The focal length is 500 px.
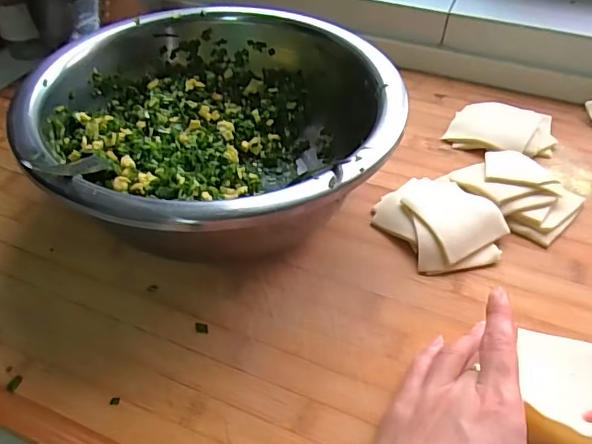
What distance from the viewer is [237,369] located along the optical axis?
30.3cm

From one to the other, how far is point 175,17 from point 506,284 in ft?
1.14

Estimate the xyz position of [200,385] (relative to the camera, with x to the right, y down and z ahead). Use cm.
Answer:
(-5.7, 9.8, 29.6)

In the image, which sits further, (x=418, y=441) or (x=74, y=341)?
(x=74, y=341)

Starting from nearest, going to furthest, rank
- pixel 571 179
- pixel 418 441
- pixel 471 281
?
pixel 418 441
pixel 471 281
pixel 571 179

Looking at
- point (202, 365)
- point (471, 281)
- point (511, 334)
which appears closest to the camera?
point (511, 334)

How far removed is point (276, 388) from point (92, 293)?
0.474 ft

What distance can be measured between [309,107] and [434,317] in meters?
0.23

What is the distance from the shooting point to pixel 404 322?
32.8 cm

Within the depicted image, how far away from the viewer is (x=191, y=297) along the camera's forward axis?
0.34 m

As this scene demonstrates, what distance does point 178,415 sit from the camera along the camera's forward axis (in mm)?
283

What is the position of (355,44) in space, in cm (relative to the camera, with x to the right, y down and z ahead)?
(4.7, -14.1, 40.2)

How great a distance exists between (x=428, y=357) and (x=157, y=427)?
0.16 metres

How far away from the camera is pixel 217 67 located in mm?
469

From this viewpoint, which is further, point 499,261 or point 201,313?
point 499,261

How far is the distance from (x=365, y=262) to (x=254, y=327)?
0.10 metres

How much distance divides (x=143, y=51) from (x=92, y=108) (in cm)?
7.0

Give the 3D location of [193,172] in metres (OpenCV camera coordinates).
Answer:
(-0.074, -0.036, 0.359)

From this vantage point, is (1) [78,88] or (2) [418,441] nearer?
(2) [418,441]

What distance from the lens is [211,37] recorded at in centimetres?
45.7

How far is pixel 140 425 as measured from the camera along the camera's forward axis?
27.8 centimetres

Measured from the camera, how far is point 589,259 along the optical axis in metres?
0.37

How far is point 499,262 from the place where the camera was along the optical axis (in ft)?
1.20
